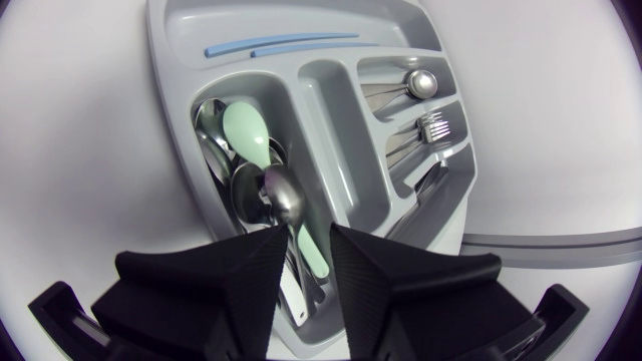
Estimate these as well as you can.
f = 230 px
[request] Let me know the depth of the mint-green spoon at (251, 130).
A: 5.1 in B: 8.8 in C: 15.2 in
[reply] A: 5.1 in
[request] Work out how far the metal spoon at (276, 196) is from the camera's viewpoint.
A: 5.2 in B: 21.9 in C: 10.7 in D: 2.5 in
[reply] A: 5.2 in
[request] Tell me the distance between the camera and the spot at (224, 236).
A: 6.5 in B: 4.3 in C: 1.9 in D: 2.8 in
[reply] B: 4.3 in
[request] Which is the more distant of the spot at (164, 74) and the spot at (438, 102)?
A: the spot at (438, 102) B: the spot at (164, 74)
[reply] A: the spot at (438, 102)
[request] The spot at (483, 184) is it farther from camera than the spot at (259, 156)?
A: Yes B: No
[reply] A: Yes
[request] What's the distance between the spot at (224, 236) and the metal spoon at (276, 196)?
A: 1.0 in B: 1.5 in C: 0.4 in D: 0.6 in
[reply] B: 1.5 in
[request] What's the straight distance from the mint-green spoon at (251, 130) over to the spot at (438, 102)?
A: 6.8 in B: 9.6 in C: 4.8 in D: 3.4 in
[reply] B: 9.6 in
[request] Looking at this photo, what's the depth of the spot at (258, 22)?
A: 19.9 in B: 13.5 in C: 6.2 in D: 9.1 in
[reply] C: 6.2 in
